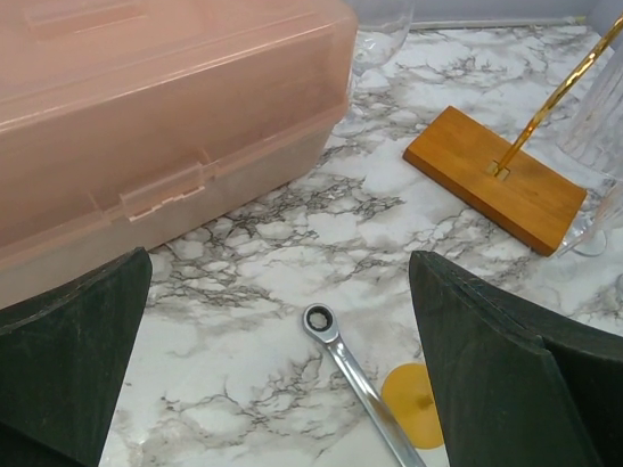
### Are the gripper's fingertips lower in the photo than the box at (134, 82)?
Yes.

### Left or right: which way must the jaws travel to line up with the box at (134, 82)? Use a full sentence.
Horizontally, the box at (134, 82) is offset from the gripper to the left.

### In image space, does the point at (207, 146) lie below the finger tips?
No.

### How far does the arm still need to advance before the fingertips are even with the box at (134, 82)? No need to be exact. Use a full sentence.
Looking down the gripper's axis, the fingertips are behind the box at (134, 82) by 0.17 meters.

